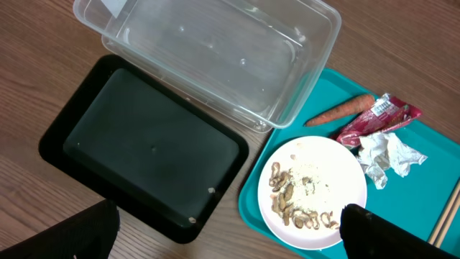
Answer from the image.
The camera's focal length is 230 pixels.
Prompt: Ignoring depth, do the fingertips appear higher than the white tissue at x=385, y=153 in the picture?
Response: No.

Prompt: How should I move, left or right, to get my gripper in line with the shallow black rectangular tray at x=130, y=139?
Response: left

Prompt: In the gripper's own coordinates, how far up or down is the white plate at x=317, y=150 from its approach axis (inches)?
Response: Go 5.3in down.

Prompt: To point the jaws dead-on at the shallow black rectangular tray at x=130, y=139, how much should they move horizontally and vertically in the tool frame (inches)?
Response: It's 6.4in to the left and 4.3in down.

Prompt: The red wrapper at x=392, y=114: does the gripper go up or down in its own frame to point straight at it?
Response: Move the gripper down.

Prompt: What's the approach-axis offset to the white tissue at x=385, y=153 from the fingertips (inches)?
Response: 10.0in ahead.

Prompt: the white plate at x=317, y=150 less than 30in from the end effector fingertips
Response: Yes.

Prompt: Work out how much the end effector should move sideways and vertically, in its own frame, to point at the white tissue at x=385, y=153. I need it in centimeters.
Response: You'd move 25.4cm to the right and 12.9cm down.

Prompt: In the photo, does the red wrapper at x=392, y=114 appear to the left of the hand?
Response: No.

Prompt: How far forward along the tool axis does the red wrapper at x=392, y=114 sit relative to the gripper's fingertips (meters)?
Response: It's 0.299m.

